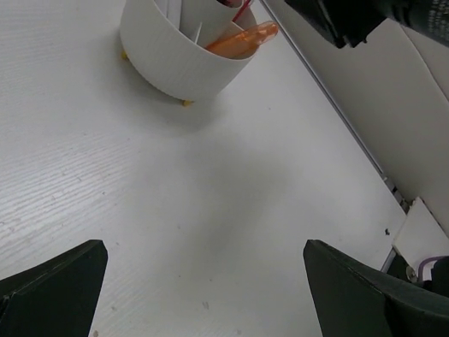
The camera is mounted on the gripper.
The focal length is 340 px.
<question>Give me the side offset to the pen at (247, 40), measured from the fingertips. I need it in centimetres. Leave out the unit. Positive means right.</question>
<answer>4.1</answer>
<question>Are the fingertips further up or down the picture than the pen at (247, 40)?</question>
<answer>down</answer>
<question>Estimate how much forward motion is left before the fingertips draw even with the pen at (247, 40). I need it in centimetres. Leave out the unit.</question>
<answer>29.5</answer>
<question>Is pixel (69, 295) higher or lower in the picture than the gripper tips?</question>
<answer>lower</answer>
